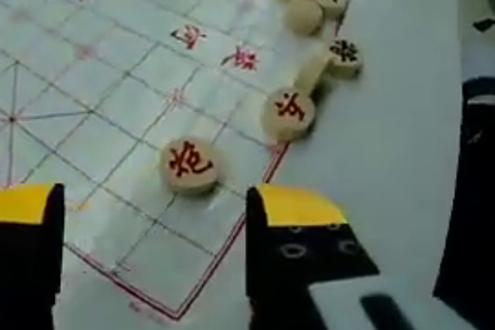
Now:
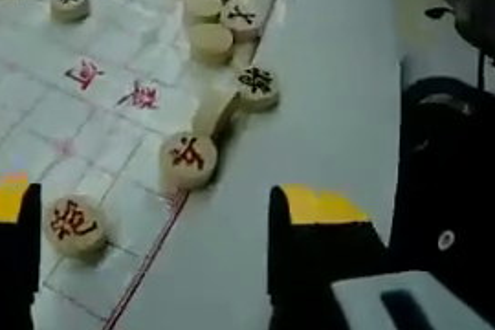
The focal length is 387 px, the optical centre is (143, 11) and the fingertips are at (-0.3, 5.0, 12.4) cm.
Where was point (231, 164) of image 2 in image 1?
[324, 120]
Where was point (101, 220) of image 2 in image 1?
[215, 161]
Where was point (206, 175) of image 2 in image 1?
[305, 127]
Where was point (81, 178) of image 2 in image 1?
[193, 124]
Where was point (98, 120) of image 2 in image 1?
[204, 75]
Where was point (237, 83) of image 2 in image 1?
[328, 52]
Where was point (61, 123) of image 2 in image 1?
[169, 77]
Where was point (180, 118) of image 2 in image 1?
[280, 78]
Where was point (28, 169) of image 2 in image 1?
[140, 117]
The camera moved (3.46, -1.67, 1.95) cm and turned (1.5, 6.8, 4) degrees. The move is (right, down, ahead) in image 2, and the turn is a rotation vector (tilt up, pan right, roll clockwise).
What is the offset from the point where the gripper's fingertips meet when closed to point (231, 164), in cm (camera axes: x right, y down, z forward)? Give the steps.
Same point in image 1: (324, 120)
Lens distortion: large, but it mostly cancels out here
Corrected for the turn = (324, 120) rotated by (-1.5, -6.8, -4) degrees = (279, 115)
Shift in y = 115 - 164 = -49 px
Pixels from centre = 115 - 11 = 104 px
Depth = (focal length * move down - pixels from centre * move ahead) / shift = (387 * (-1.67) - 104 * 1.95) / (-49) = (-646.29 - 202.8) / (-49) = -849.09 / (-49) = 17.3 cm
Right of the camera: about 4.3 cm
Down from the camera: about 7.4 cm
From the fingertips = (right, down, depth) - fingertips = (4.3, 7.4, 17.3) - (-0.3, 5.0, 12.4) = (4.6, 2.4, 4.9) cm
Would closing now pinch that exact spot? no
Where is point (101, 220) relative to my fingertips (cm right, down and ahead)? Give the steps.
Same point in image 1: (215, 161)
Lens distortion: too large to triangulate
Estimated depth: about 14.0 cm
Right of the camera: about -1.7 cm
Down from the camera: about 8.5 cm
From the fingertips = (right, down, depth) - fingertips = (-1.7, 8.5, 14.0) - (-0.3, 5.0, 12.4) = (-1.4, 3.5, 1.6) cm
Would closing now pinch that exact spot? no
